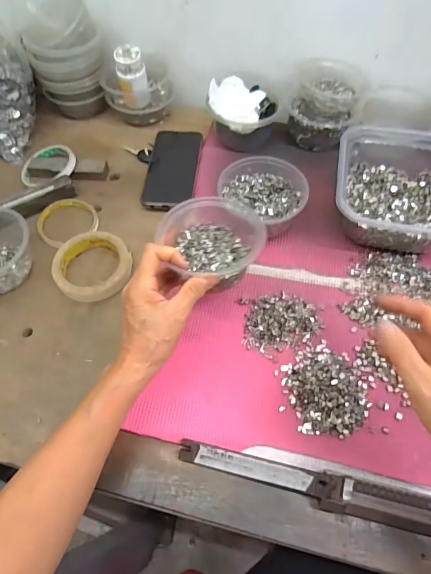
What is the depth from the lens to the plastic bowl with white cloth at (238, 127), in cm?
60.5
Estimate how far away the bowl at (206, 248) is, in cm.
43.3
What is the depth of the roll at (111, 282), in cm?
50.9
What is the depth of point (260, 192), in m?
0.498
